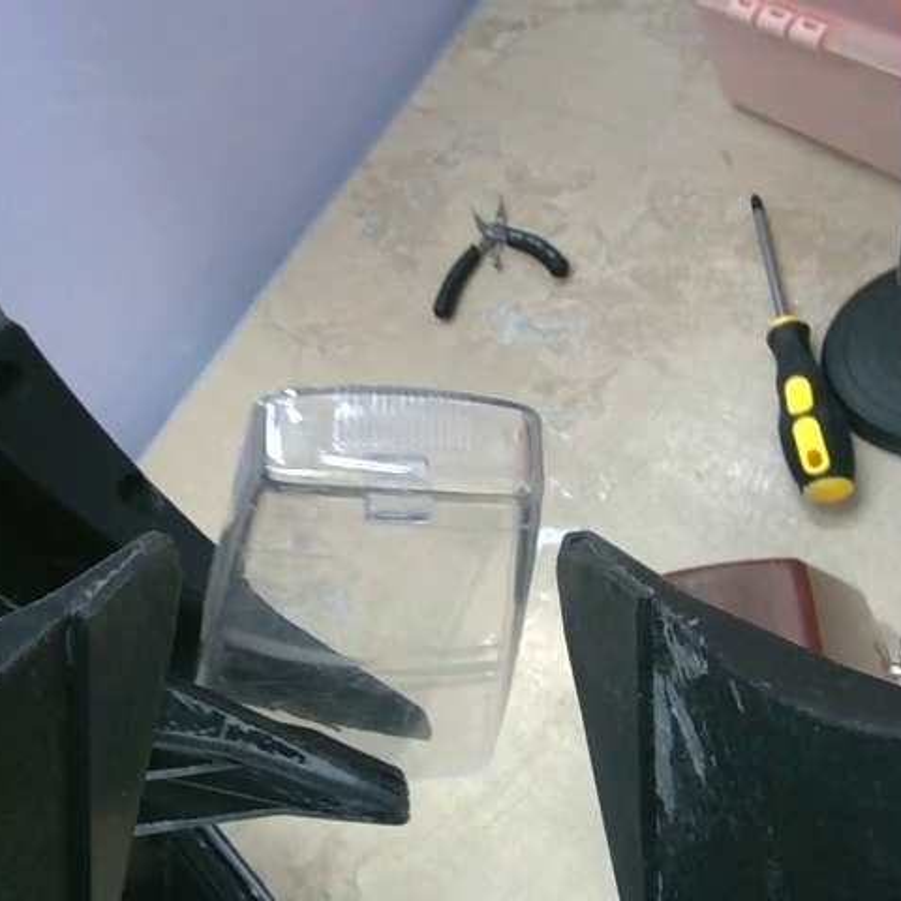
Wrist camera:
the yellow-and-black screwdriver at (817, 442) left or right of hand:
Right.
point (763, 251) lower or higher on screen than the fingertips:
Higher.
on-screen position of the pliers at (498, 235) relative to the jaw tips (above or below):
Above.
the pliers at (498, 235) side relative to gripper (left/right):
Right.
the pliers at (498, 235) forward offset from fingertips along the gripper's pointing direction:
38.7 cm.
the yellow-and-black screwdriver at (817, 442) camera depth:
37.8 cm.
